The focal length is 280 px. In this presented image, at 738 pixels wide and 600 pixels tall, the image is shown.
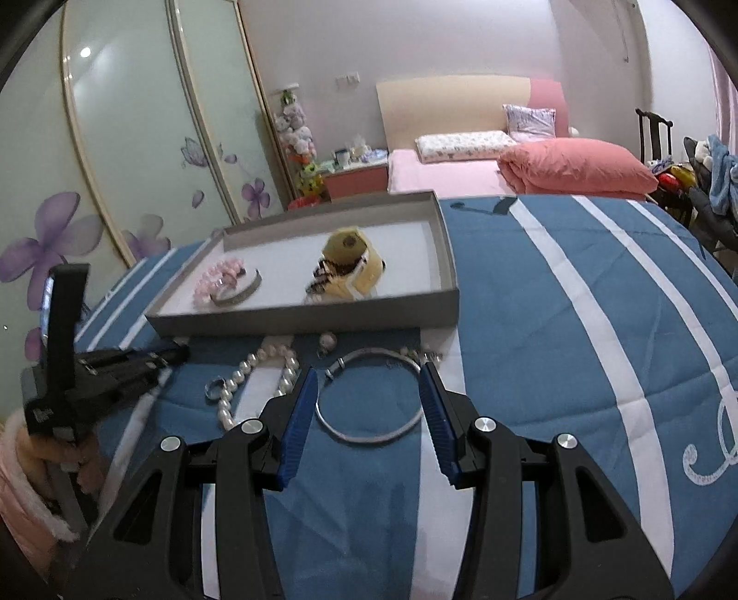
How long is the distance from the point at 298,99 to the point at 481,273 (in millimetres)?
2263

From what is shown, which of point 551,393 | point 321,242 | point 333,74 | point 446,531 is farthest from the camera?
point 333,74

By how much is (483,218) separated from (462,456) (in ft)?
1.060

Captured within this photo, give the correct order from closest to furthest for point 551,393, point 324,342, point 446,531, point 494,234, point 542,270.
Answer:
point 446,531
point 551,393
point 324,342
point 542,270
point 494,234

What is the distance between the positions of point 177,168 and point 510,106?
84.78 inches

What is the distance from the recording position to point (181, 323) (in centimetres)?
24.4

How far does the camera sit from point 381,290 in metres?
0.255

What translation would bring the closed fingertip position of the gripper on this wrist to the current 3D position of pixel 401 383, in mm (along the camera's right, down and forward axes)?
(19, 18, 49)

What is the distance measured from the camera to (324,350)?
0.208m

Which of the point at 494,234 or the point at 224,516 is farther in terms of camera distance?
the point at 494,234

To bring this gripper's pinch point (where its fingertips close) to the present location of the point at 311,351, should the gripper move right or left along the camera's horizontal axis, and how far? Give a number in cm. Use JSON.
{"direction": "left", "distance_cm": 4.6}

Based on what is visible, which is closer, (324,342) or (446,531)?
(446,531)

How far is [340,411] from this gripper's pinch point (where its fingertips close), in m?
0.057

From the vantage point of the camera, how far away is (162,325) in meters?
0.254

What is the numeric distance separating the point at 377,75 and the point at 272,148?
1008 mm

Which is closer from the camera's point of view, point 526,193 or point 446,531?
point 446,531

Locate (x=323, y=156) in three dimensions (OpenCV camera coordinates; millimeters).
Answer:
(-368, -1155, 2075)

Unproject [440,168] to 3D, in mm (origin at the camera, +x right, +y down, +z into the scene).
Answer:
(408, -746, 1471)

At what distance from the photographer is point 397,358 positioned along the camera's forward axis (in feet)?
0.637

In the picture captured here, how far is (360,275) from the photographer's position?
0.232 metres

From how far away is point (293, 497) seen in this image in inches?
5.05

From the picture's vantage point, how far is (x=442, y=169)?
1.454 m

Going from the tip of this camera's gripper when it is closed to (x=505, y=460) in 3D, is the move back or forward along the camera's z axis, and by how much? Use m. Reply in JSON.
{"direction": "back", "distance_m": 0.070}

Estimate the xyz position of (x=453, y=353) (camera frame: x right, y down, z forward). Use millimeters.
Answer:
(58, 37, 187)

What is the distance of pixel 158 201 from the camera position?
0.968m

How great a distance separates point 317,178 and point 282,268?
1892mm

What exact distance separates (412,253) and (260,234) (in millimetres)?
236
